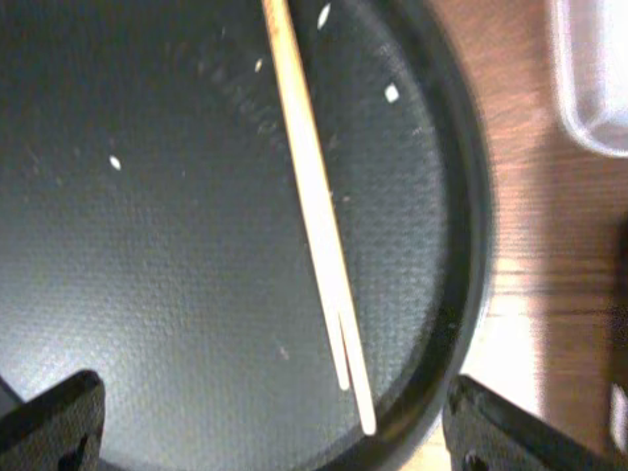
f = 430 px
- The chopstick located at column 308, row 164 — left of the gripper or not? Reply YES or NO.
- NO
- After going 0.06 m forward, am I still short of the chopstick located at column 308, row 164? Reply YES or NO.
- YES
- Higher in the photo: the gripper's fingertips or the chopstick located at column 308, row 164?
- the chopstick located at column 308, row 164
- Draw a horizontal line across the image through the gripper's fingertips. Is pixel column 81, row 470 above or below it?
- below
